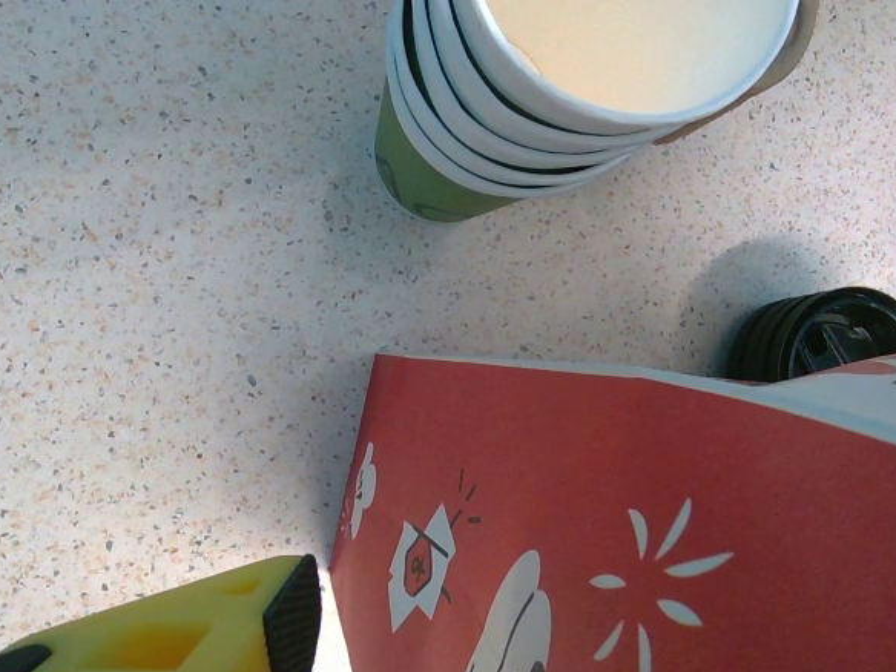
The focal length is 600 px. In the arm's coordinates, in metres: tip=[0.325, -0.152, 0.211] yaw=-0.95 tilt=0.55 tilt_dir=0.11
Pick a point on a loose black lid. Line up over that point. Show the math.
Loose black lid: pixel (833, 329)
Going straight down, the gripper lands at: (325, 438)
Gap right in the picture ≈ 0.255 m
Gap up in the picture ≈ 0.055 m
Picture right, in the arm's axes = (cos(yaw), sin(yaw)) = (cos(-0.95), sin(-0.95)) = (0.582, -0.813)
Picture up, in the arm's axes = (-sin(yaw), cos(yaw)) = (0.813, 0.582)
Move = gap right * picture right + gap up * picture up = 0.255 * (0.582, -0.813) + 0.055 * (0.813, 0.582) = (0.193, -0.175) m
New position = tip + move = (0.325, -0.152) + (0.193, -0.175) = (0.518, -0.327) m
Length of the move = sqrt(0.193^2 + (-0.175)^2) = 0.261 m
Lined up before the move (within 0.02 m)? 0.261 >= 0.02, so no
